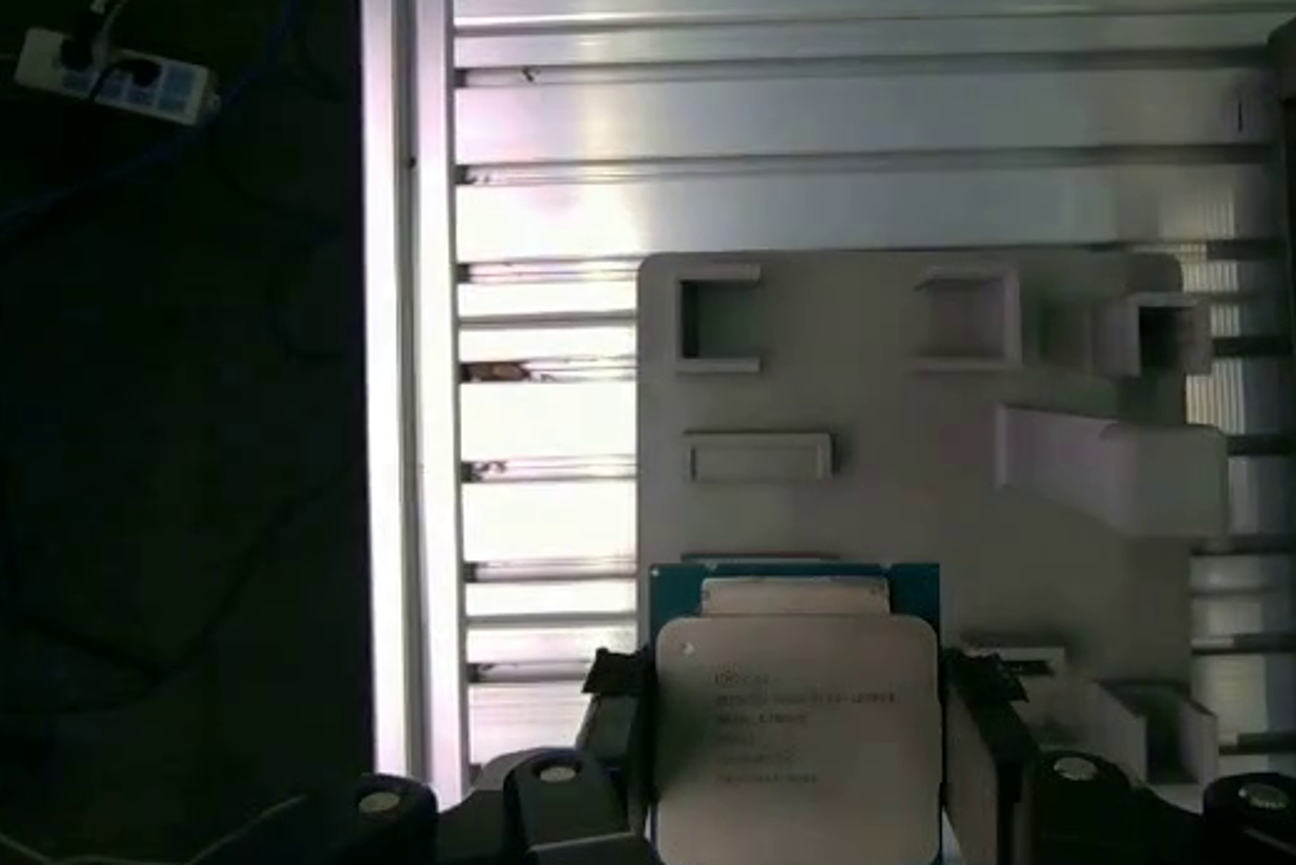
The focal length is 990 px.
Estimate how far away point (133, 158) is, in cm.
121.4
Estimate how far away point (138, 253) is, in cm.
120.4
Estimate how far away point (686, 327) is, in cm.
36.3
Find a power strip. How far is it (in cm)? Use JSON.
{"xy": [178, 93], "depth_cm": 120.2}
